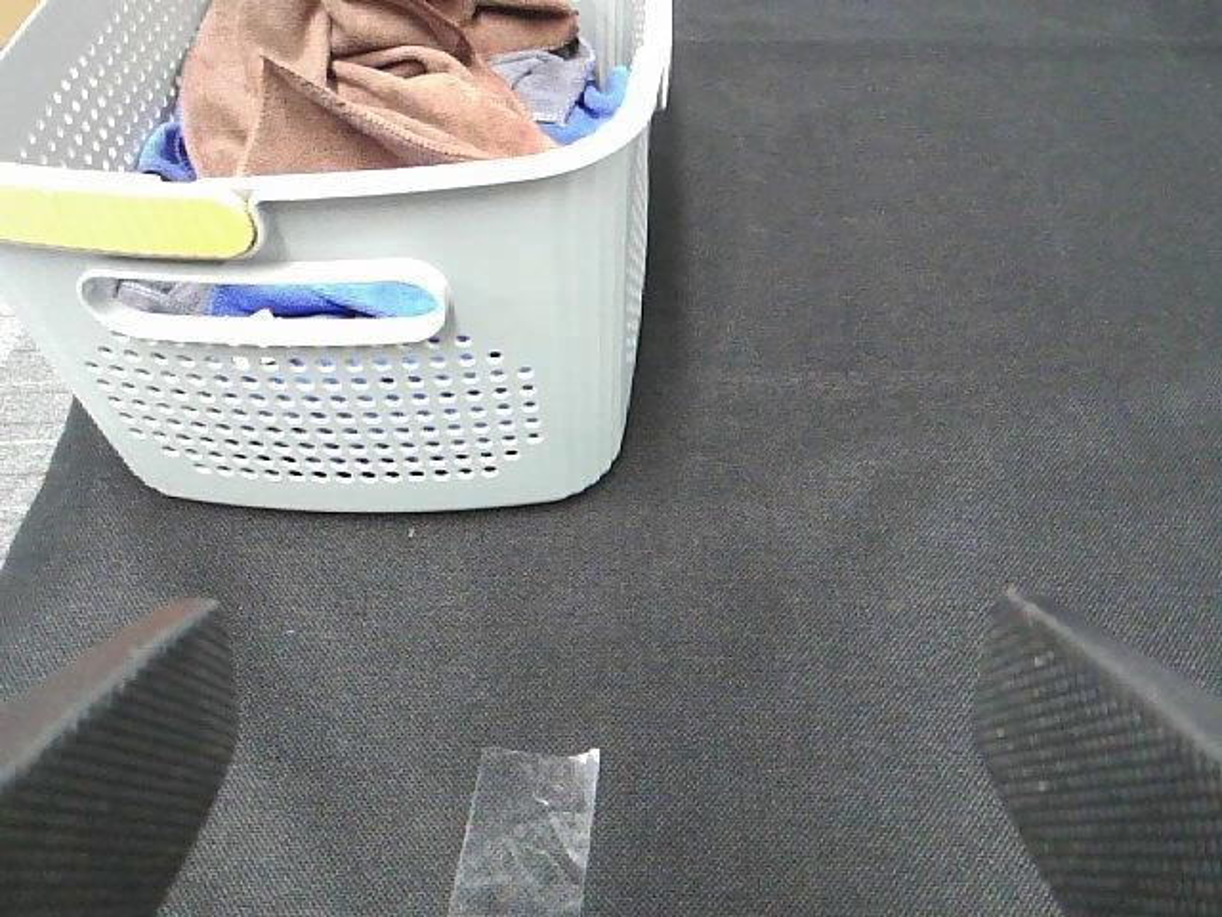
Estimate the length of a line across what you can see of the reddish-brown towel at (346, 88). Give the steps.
True size ≈ 16.7 cm
Endpoints: (182, 88), (510, 88)
Apparent size = 510 - 182 = 328 px
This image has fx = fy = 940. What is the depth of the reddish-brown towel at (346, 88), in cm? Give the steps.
Distance = focal length · true size / apparent size = 940 · 16.7 / 328 = 47.9 cm
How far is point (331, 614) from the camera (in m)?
0.39
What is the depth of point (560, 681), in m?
0.37
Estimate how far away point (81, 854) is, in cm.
8.8
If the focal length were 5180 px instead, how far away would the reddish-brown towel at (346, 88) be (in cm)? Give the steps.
Distance = focal length · true size / apparent size = 5180 · 16.7 / 328 = 263.7 cm
